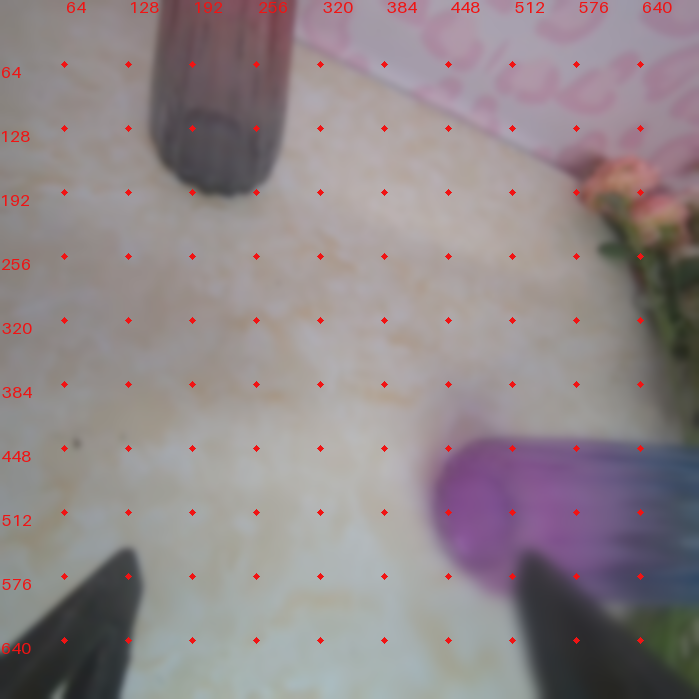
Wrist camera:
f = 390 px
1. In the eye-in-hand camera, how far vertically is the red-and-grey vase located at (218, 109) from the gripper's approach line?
Up by 104 millimeters
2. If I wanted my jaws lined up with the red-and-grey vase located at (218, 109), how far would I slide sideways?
Left by 69 millimeters
